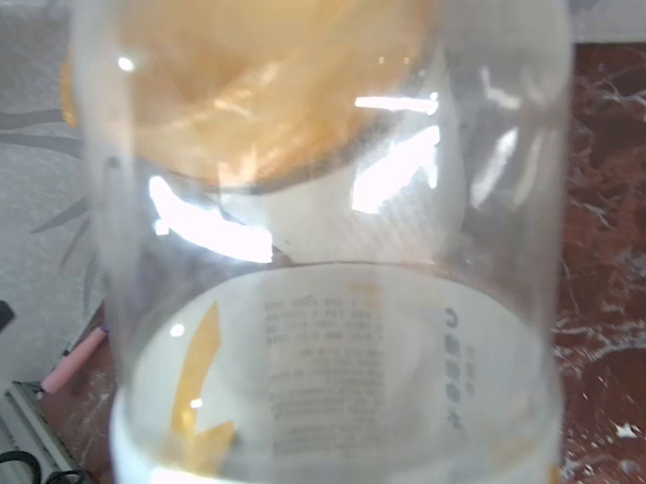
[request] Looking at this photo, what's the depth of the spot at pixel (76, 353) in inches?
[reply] The range from the camera to the spot at pixel (76, 353) is 24.3 inches.
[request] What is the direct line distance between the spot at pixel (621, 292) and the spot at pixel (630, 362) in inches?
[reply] The direct distance between the spot at pixel (621, 292) and the spot at pixel (630, 362) works out to 2.2 inches.
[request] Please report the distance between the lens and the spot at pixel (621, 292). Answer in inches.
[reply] Seen from the camera, the spot at pixel (621, 292) lies at a depth of 13.3 inches.
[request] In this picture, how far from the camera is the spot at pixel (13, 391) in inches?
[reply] The distance from the camera to the spot at pixel (13, 391) is 27.2 inches.
